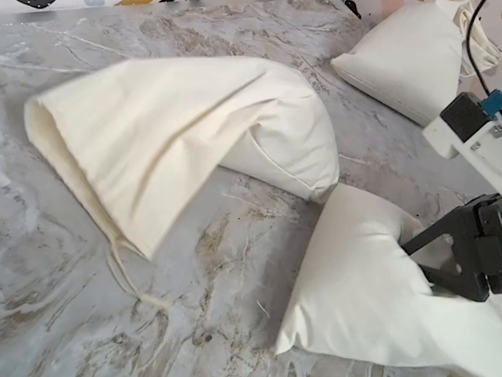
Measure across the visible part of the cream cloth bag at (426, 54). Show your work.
Physical size: about 16.9 cm
Edges: (373, 97), (467, 22)
Size in the image = sqrt((467 - 373)^2 + (97 - 22)^2) = 120 px
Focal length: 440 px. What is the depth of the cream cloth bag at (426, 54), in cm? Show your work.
Distance from the camera = focal length * physical size / size in the image = 440 * 16.9 / 120 = 62.0 cm
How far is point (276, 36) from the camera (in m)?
0.66
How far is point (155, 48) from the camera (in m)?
0.54
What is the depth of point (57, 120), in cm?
38.4
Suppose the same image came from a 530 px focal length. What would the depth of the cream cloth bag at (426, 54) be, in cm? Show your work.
Distance from the camera = focal length * physical size / size in the image = 530 * 16.9 / 120 = 74.6 cm
